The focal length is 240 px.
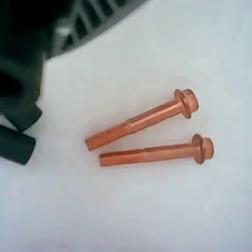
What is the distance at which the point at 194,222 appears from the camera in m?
0.297

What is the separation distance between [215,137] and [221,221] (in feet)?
0.331

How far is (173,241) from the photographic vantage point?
0.965ft

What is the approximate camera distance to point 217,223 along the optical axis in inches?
11.64

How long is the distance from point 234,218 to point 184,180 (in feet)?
0.224

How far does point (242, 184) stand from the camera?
0.997ft

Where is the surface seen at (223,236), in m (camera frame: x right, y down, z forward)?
(0.113, 0.129, 0.292)

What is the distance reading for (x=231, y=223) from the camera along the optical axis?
0.967 feet

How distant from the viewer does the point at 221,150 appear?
31.5 centimetres

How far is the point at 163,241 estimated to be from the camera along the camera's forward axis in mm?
295

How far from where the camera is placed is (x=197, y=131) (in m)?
0.319

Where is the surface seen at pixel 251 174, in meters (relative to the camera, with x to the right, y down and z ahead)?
(0.152, 0.059, 0.306)

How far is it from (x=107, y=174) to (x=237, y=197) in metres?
0.161

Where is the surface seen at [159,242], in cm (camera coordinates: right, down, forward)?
(4.0, 14.0, 29.5)

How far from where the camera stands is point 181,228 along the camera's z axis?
0.974 feet

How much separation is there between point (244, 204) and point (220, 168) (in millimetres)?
49

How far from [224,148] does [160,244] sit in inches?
5.63

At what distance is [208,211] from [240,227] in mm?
39
